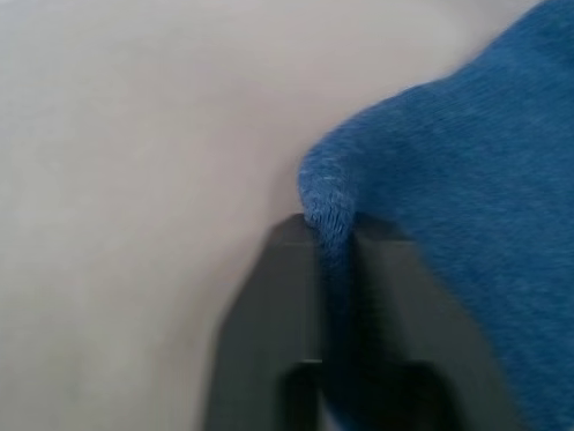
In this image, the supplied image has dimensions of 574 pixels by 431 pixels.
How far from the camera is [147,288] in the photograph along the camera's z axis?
3.74 inches

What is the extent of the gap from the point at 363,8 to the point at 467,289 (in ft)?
0.32

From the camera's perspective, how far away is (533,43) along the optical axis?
13.6 cm

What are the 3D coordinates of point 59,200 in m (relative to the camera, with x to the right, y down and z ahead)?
(-0.052, -0.003, 0.103)

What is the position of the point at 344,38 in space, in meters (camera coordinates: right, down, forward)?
(0.017, -0.054, 0.136)

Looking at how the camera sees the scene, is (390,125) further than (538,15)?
No

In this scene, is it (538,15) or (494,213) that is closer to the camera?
(494,213)

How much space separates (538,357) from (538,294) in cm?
1.3

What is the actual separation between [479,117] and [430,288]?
0.223ft

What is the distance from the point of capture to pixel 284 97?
0.395 feet

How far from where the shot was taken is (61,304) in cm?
9.2

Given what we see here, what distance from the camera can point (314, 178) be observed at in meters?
0.10

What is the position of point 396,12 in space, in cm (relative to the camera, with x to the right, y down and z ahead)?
(3.6, -6.7, 14.6)

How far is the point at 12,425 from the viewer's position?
0.08 metres

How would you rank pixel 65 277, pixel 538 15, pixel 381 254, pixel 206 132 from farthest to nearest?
pixel 538 15
pixel 206 132
pixel 65 277
pixel 381 254

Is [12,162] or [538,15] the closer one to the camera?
[12,162]

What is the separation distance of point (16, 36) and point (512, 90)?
0.14 m

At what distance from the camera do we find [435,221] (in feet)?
0.33

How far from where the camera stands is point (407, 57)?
0.13 m

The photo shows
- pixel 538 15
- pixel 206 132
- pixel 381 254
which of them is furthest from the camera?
pixel 538 15

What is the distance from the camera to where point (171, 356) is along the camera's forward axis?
0.291ft

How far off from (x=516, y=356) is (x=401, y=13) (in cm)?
11.0

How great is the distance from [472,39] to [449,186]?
61mm
